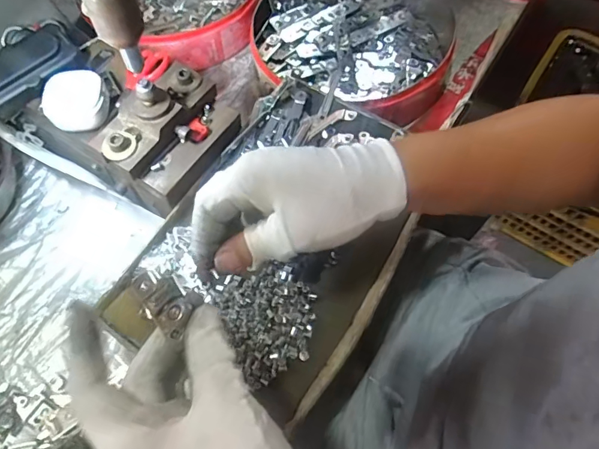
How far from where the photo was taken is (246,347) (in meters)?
0.35

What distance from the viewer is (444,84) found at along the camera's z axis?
0.59 meters

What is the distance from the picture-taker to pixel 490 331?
14.51 inches

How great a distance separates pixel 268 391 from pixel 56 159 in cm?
32.2

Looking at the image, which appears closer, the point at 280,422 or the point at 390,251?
the point at 280,422

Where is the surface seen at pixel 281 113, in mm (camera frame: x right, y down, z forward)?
(-19, -113, 465)

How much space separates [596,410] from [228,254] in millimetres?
222

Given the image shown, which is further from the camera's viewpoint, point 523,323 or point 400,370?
point 400,370

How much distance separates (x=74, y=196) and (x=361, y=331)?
0.35 meters

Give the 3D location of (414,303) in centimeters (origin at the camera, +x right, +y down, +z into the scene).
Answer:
(13.4, 9.3, 55.6)

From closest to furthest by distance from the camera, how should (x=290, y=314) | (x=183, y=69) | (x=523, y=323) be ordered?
(x=523, y=323), (x=290, y=314), (x=183, y=69)

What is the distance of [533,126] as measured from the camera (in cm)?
33.5

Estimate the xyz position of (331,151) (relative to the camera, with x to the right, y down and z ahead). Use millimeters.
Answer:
(19, -44, 279)

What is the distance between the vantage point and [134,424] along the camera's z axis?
0.21 meters

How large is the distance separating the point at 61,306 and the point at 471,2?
65.1 cm

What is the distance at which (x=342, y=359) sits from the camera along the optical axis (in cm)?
36.4

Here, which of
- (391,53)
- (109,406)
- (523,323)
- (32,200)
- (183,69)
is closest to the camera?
(109,406)

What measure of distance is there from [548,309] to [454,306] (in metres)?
0.22

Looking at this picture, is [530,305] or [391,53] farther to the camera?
[391,53]

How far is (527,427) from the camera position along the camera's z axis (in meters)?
0.30

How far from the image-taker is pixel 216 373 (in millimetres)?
225

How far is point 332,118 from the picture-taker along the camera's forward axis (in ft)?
1.52

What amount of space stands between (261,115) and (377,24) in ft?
0.86
